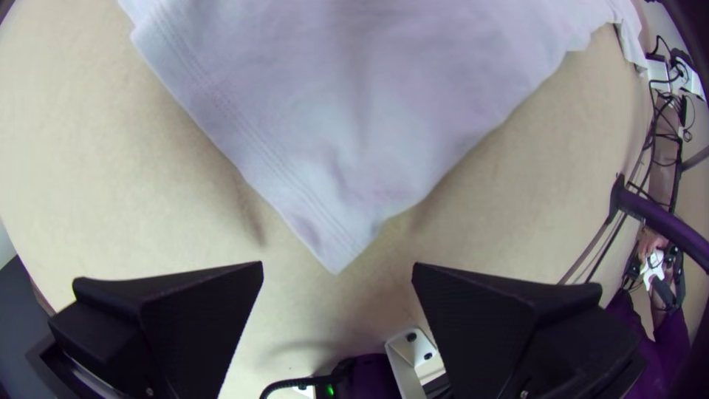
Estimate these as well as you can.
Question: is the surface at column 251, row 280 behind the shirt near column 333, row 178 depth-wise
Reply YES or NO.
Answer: NO.

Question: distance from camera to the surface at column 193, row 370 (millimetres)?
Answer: Looking through the camera, the surface at column 193, row 370 is about 50 mm away.

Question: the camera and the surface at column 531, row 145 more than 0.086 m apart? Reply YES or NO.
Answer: YES.

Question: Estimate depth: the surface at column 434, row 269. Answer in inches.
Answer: The z-distance from the camera to the surface at column 434, row 269 is 3.5 in.

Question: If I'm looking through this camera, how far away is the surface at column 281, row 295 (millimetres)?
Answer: The surface at column 281, row 295 lies at roughly 138 mm from the camera.

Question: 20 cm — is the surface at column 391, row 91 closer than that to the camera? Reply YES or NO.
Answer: YES.

